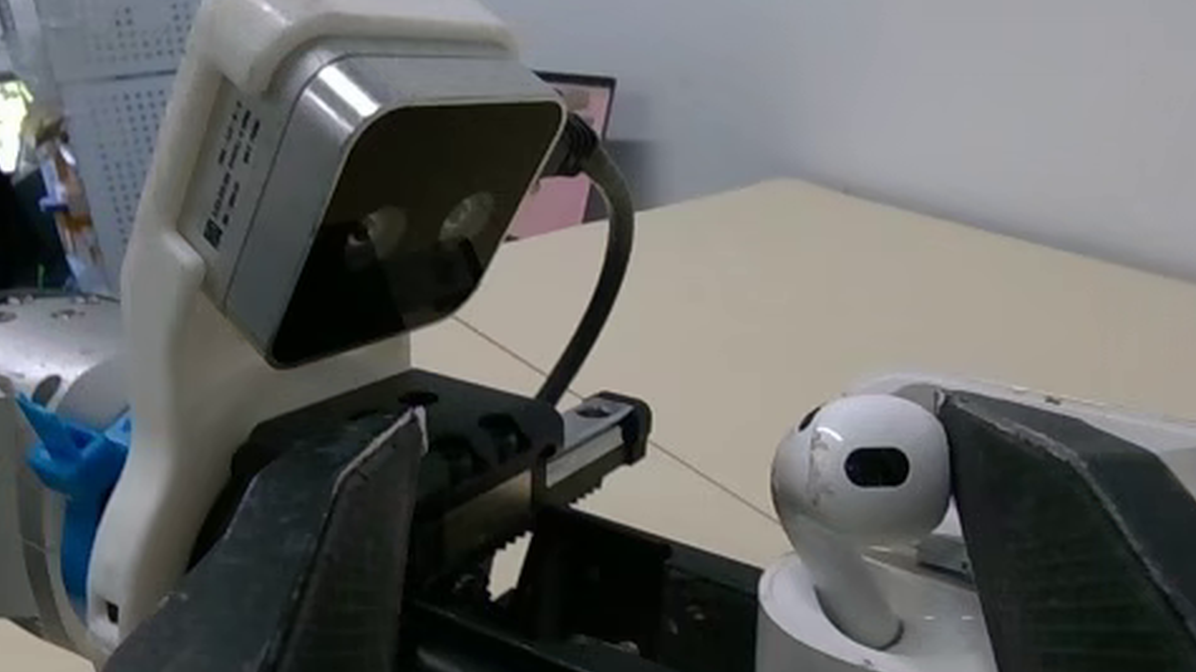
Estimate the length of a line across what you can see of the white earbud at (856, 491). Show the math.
True size ≈ 2.2 cm
Edges: (819, 591), (893, 396)
Apparent size = √((893 - 819)² + (591 - 396)²) = 209 px
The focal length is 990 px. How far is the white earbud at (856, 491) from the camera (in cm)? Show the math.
Depth = focal length × true size / apparent size = 990 × 2.2 / 209 = 10.4 cm
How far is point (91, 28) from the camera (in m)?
1.100
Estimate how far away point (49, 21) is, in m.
1.076
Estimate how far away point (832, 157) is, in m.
0.848
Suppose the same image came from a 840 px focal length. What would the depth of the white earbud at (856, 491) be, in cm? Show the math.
Depth = focal length × true size / apparent size = 840 × 2.2 / 209 = 8.8 cm
